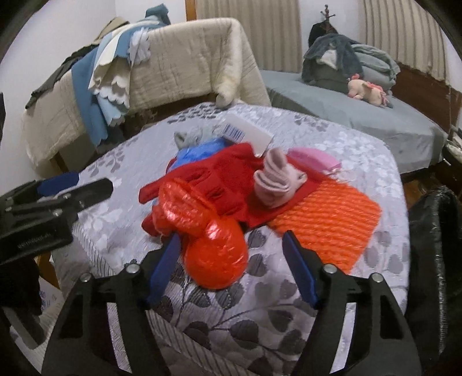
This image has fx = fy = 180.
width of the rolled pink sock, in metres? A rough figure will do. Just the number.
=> 0.04
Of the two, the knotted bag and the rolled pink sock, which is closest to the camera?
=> knotted bag
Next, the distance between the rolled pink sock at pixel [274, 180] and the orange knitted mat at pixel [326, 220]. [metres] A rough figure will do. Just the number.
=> 0.06
